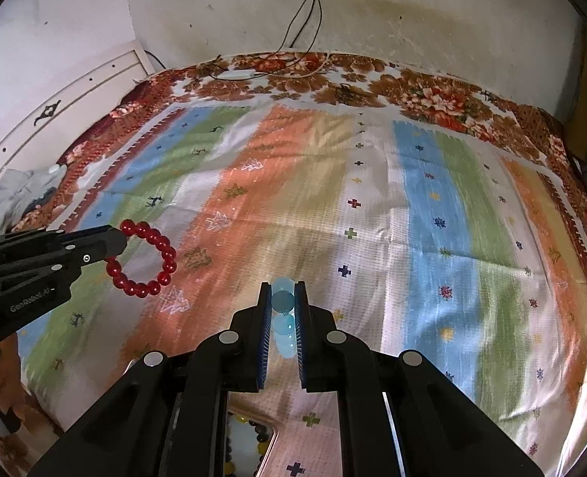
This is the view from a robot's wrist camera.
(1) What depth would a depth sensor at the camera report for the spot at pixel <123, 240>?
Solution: ~14.7 centimetres
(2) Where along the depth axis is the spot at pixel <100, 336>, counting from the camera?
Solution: ~22.6 centimetres
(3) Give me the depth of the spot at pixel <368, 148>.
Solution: ~45.1 centimetres
